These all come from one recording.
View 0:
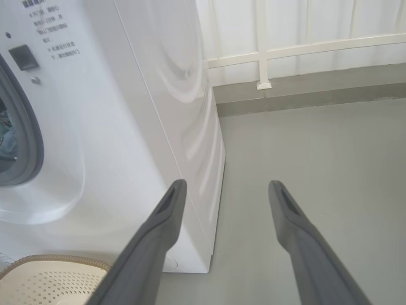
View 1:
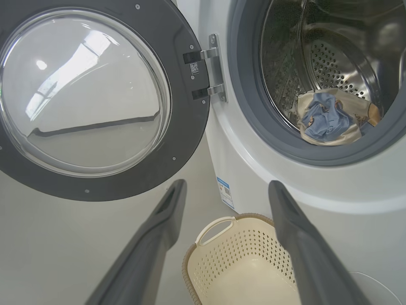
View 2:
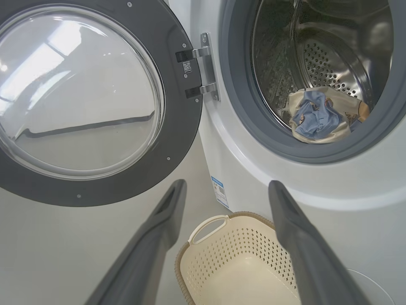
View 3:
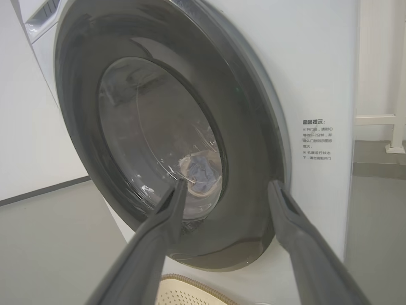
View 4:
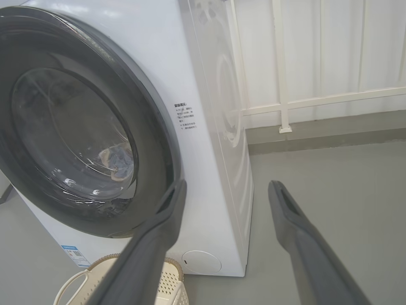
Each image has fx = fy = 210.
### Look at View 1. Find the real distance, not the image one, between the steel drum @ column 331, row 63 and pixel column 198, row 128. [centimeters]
46.1cm

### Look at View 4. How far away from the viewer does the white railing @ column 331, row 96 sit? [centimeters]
115.1cm

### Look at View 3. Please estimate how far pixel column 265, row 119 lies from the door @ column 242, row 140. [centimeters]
3.9cm

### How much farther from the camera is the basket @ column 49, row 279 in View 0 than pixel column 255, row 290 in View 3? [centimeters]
6.9cm

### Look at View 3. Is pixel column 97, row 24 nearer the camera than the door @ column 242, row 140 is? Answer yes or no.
No

